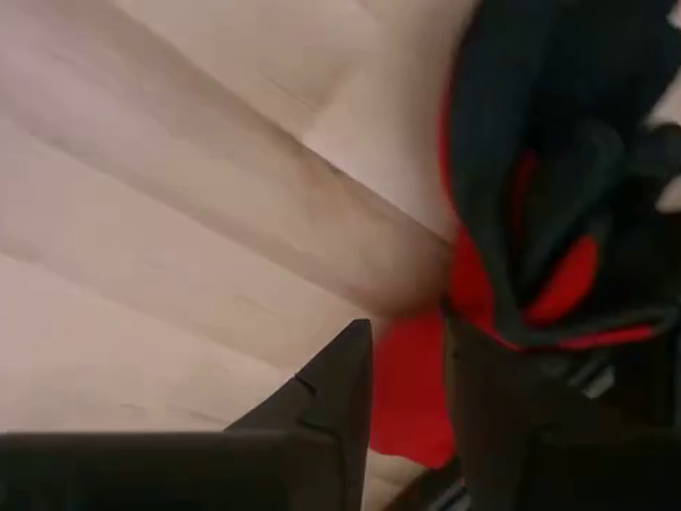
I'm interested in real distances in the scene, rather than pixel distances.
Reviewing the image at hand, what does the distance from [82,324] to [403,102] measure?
15.5 centimetres

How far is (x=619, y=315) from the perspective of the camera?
15.6 centimetres

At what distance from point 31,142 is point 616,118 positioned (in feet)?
0.639

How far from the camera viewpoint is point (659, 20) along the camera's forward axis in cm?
13.9

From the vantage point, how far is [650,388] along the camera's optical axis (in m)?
0.210

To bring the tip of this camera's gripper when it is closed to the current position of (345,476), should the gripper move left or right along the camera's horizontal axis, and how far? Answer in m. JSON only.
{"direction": "left", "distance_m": 0.016}

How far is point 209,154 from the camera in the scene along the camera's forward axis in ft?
0.543

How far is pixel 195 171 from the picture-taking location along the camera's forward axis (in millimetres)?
168

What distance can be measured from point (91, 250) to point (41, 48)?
0.229ft

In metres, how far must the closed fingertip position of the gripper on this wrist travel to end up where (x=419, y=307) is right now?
0.106

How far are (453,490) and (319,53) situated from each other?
0.242m

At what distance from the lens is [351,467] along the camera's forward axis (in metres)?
0.065

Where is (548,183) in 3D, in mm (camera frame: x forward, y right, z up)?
(143, 67, 23)

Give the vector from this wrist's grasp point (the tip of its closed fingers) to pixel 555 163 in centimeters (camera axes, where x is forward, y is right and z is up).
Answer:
(3.2, 5.1, 4.8)

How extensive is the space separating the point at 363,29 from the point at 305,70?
2.3 cm

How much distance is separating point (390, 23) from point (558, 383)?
0.127 m

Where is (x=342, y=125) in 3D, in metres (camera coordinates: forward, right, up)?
(0.166, 0.001, 0.046)

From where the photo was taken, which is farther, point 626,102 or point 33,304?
point 33,304

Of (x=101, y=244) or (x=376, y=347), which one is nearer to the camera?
(x=101, y=244)

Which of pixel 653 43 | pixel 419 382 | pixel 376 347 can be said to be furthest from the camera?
pixel 376 347

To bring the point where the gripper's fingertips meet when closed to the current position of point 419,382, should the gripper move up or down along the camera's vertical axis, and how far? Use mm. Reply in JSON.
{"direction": "down", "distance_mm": 35}

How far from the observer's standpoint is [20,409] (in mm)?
212

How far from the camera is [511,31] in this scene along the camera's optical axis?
0.140 metres

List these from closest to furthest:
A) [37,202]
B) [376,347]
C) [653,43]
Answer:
[653,43]
[37,202]
[376,347]

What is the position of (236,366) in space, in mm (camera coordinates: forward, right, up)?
(216, -48, -52)

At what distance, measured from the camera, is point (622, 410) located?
0.738ft
